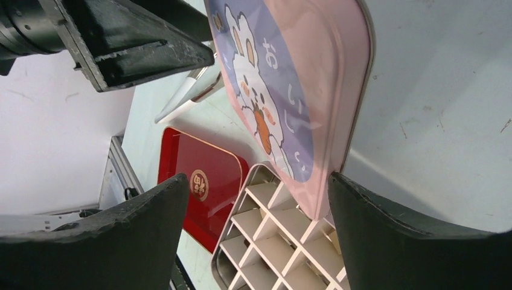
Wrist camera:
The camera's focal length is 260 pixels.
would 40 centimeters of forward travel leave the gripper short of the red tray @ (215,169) no
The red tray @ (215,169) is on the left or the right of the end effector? left
